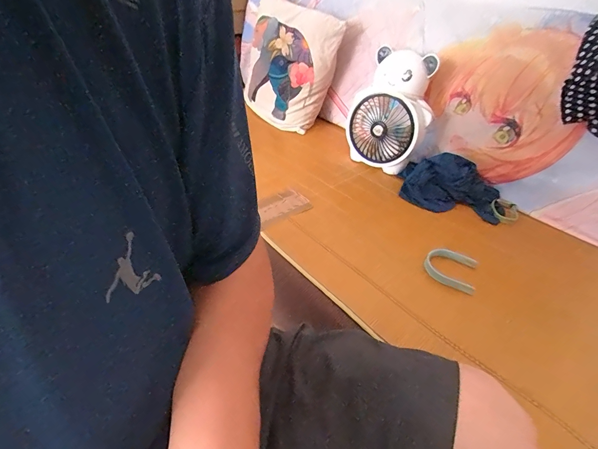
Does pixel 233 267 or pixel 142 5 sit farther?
pixel 233 267

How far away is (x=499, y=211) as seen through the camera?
78.1 centimetres

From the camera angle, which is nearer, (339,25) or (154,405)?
(154,405)

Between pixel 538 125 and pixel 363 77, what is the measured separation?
507 mm

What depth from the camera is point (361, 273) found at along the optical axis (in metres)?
0.60

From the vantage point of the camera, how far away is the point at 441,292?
582mm

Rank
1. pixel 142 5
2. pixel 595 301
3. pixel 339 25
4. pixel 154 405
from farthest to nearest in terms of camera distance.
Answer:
pixel 339 25
pixel 595 301
pixel 154 405
pixel 142 5

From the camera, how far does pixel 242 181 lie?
11.30 inches

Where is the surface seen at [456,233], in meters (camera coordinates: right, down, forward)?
(0.367, 0.020, 0.740)

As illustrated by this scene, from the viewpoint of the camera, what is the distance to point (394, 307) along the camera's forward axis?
0.55 metres

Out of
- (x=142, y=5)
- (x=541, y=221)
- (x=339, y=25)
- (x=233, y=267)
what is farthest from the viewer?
(x=339, y=25)

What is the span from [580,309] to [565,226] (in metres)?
0.26

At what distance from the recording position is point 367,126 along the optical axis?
0.92 meters

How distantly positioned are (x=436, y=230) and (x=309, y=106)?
61.7cm

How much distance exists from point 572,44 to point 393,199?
18.62 inches

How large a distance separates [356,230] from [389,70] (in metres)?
0.43

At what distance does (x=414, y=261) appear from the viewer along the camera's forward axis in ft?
2.08

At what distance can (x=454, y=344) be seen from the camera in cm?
49.5

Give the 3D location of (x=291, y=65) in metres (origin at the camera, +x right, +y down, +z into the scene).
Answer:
(-0.025, -0.520, 1.040)

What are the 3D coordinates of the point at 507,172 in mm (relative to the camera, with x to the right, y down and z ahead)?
(526, -132, 801)

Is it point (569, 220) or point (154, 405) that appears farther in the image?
point (569, 220)

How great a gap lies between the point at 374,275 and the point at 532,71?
0.58m

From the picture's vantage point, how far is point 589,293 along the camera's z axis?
23.07 inches
